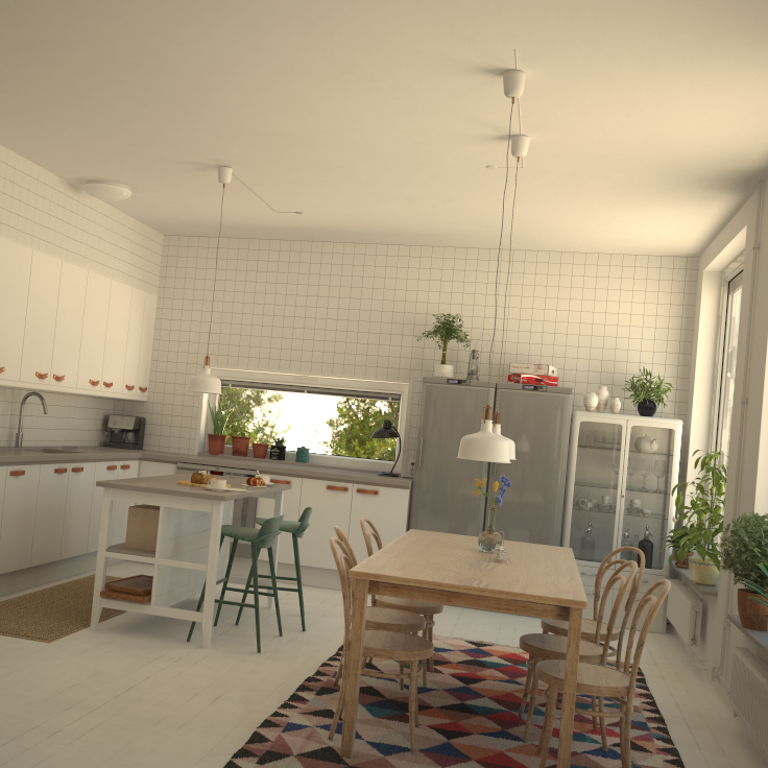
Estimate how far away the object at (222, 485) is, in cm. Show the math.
Edge pixels: (177, 484), (228, 484)
Physical size ≈ 31.9 cm
Size in the image = 228 - 177 = 51 px
Focal length ≈ 930 px
Depth = focal length × physical size / size in the image = 930 × 31.9 / 51 = 581.7 cm
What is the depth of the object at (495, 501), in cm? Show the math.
Edge pixels: (486, 478), (490, 552)
Physical size ≈ 36.5 cm
Size in the image = √((490 - 486)² + (552 - 478)²) = 74 px
Depth = focal length × physical size / size in the image = 930 × 36.5 / 74 = 458.7 cm
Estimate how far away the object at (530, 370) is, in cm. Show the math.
Edge pixels: (509, 367), (557, 371)
Physical size ≈ 38.1 cm
Size in the image = √((557 - 509)² + (371 - 367)²) = 48 px
Depth = focal length × physical size / size in the image = 930 × 38.1 / 48 = 738.2 cm
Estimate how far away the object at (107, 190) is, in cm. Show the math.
Edge pixels: (82, 185), (130, 196)
Physical size ≈ 35.8 cm
Size in the image = √((130 - 82)² + (196 - 185)²) = 49 px
Depth = focal length × physical size / size in the image = 930 × 35.8 / 49 = 679.5 cm
